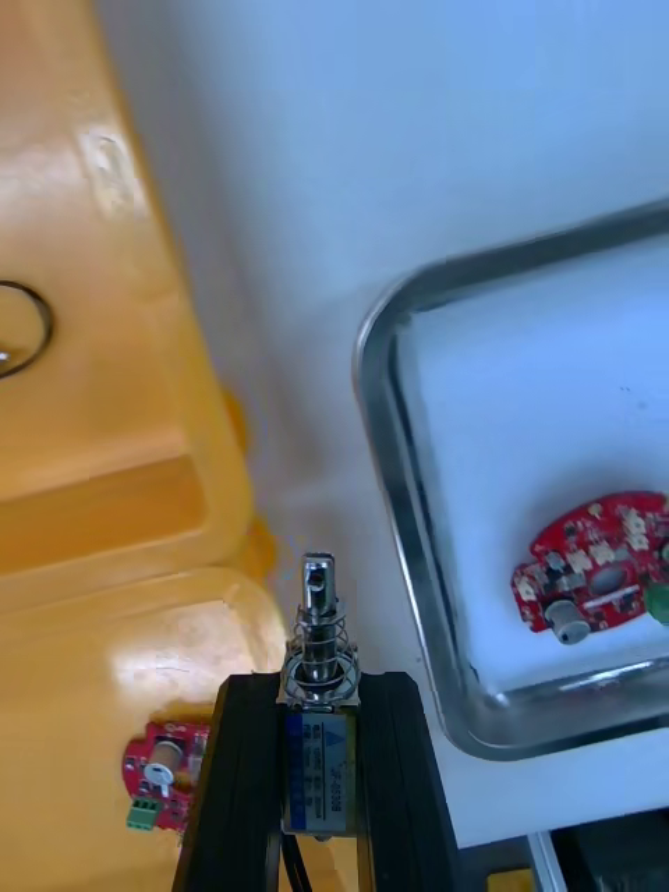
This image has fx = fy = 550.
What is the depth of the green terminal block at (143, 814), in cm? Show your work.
Physical span ≈ 1.6 cm
Edges: (129, 810), (156, 818)
Span in pixels = √((156 − 129)² + (818 − 810)²) = 28 px
Distance = focal length × physical span / span in pixels = 550 × 1.6 / 28 = 31.4 cm
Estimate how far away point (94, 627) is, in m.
0.280
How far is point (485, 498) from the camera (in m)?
0.259
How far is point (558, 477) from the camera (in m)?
0.257
